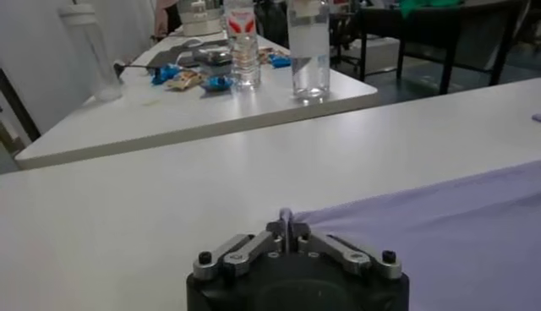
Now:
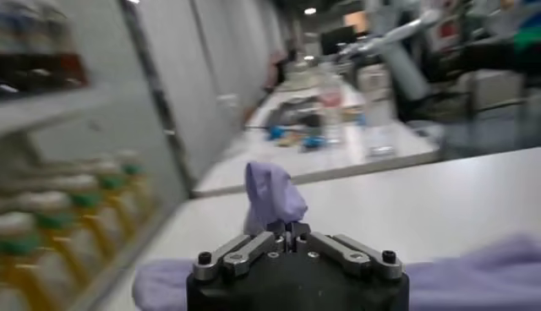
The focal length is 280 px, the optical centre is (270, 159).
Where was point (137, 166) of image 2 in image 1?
out of view
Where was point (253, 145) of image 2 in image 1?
[132, 91]
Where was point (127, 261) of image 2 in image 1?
out of view
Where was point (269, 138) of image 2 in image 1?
[157, 81]
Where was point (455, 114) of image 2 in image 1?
hidden
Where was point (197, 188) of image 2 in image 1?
[27, 155]
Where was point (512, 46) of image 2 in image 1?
[400, 12]
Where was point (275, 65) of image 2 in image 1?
[165, 10]
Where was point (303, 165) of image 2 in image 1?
[206, 113]
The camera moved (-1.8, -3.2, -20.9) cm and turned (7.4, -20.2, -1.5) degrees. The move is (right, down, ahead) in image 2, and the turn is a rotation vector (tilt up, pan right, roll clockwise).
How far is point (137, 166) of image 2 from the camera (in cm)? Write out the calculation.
Same point in image 1: out of view, so can't triangulate
Estimated depth ≈ 72.8 cm
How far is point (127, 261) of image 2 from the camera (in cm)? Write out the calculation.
Same point in image 1: out of view, so can't triangulate
Estimated depth ≈ 61.1 cm
